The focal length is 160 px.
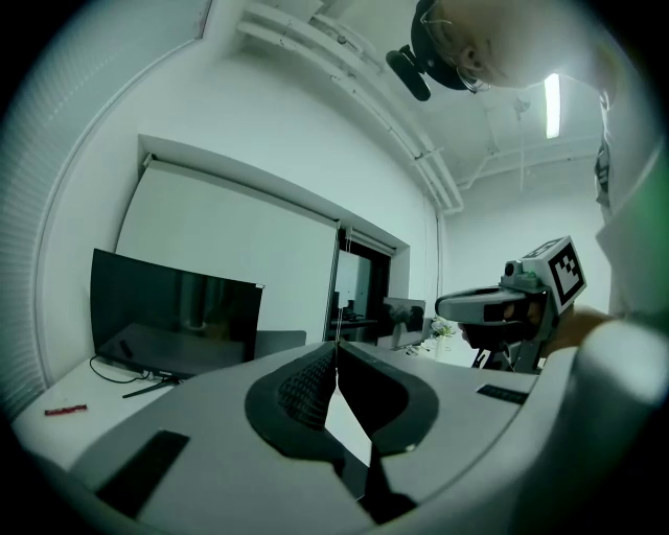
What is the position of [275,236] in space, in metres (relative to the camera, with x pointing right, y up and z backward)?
(-0.365, 0.182, -0.917)

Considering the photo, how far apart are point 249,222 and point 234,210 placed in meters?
0.106

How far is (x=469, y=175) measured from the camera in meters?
2.127

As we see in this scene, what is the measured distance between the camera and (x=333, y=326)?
1317 mm

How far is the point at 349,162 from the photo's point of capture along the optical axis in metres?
1.176

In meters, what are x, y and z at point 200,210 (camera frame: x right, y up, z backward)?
(-0.717, 0.298, -0.660)

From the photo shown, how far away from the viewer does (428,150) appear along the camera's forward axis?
4.901 ft

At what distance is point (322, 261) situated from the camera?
3.686 feet

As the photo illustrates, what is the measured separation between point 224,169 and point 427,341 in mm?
2373

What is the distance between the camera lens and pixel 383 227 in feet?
4.505

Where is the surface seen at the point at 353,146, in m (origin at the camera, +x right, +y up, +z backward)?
(0.170, 1.103, -1.242)

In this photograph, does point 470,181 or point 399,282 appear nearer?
point 399,282

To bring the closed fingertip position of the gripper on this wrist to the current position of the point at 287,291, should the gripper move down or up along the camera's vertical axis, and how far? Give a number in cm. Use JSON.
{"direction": "down", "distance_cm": 10.0}

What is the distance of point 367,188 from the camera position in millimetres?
1285

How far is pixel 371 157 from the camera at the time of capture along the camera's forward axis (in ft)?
4.591

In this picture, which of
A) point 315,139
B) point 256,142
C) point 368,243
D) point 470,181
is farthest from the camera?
point 470,181

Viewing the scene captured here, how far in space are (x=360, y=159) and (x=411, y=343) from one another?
1.695 meters

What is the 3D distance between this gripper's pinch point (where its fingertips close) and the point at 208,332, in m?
0.544

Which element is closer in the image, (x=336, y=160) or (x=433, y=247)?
(x=336, y=160)

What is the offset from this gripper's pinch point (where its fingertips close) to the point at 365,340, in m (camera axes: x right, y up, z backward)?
(0.195, -0.447, -0.892)

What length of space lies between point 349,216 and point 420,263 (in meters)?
1.234

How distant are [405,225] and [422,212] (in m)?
0.745

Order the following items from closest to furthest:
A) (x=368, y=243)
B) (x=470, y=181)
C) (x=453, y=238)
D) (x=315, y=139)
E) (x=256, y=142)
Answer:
(x=256, y=142), (x=315, y=139), (x=368, y=243), (x=470, y=181), (x=453, y=238)

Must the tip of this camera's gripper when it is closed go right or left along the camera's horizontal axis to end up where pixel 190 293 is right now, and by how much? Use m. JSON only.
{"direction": "left", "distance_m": 0.455}

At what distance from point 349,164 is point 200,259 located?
1256mm

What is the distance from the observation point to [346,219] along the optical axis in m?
1.232

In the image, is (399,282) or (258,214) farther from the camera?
(399,282)
